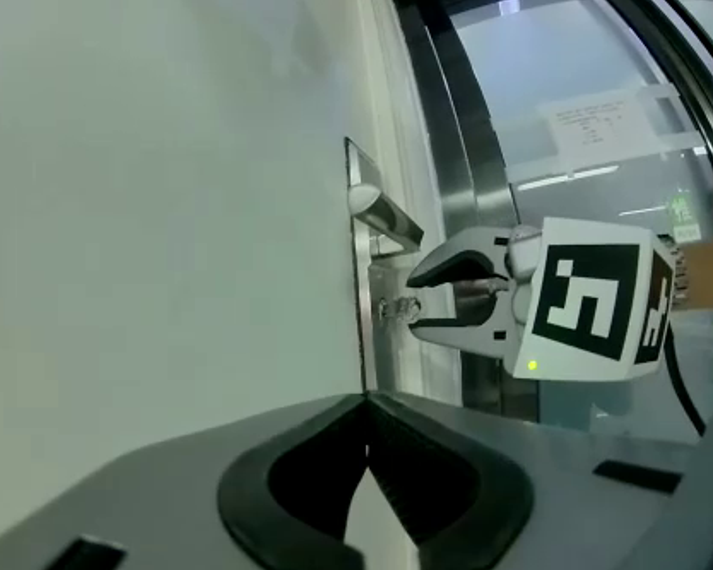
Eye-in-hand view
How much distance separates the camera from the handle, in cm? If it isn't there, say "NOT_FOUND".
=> 17.3 cm
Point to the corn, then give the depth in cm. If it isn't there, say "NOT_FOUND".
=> NOT_FOUND
